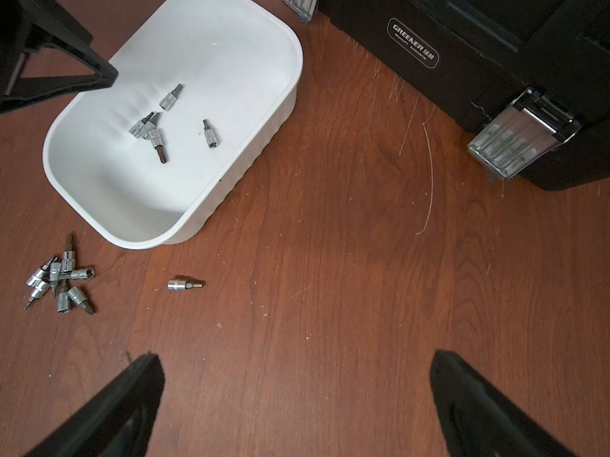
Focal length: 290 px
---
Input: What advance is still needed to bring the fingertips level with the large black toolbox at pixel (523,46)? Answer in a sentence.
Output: Moving straight along its axis, the tool tip reaches the level of the large black toolbox at pixel (523,46) after 6.2 inches.
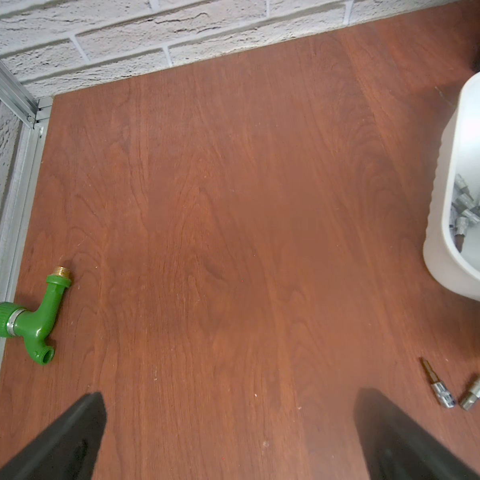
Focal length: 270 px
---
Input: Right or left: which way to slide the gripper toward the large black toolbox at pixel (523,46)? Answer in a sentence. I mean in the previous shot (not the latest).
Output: To center on the large black toolbox at pixel (523,46), the arm must translate right.
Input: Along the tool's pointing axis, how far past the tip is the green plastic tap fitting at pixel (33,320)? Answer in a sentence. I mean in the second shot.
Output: For the fingertips to be even with the green plastic tap fitting at pixel (33,320), the arm must advance 7.2 inches.
